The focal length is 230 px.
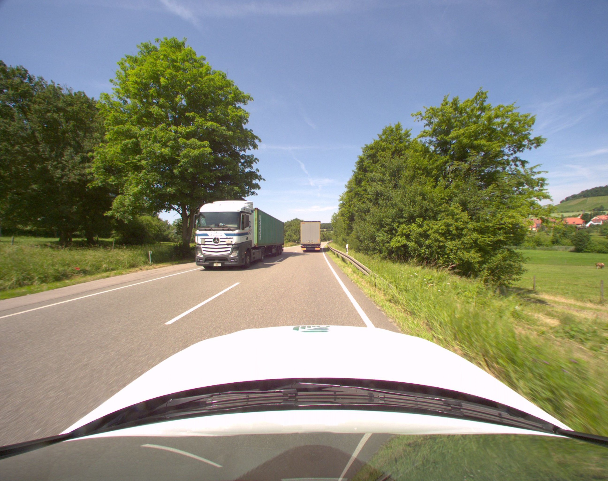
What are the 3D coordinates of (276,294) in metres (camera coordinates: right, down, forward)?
(-0.92, 1.56, 6.55)

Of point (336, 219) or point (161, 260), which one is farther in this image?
point (336, 219)

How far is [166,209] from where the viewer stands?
19.6 meters

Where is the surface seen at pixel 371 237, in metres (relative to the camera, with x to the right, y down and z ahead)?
(4.01, -0.10, 14.46)

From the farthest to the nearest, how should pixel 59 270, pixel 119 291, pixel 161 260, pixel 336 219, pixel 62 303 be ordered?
pixel 336 219, pixel 161 260, pixel 59 270, pixel 119 291, pixel 62 303

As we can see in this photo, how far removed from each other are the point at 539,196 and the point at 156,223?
60.0 metres

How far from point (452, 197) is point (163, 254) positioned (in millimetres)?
22310

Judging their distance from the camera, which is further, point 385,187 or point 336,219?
point 336,219

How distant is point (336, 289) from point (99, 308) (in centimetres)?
612

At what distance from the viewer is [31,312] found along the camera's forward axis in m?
5.04

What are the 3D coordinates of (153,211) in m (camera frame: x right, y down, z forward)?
(-11.88, -2.11, 17.53)

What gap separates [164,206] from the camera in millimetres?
17600

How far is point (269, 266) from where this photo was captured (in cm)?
1345

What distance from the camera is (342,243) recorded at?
1732 inches

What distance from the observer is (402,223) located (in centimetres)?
1273

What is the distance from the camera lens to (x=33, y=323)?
14.4 ft

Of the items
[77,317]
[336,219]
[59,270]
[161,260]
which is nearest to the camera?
[77,317]

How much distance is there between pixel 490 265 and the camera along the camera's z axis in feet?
34.3

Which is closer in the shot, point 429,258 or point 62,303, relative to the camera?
point 62,303

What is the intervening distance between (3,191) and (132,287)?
1916 centimetres

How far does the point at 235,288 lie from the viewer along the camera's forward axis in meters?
7.31

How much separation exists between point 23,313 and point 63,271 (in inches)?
355

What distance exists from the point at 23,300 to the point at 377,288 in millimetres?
9777
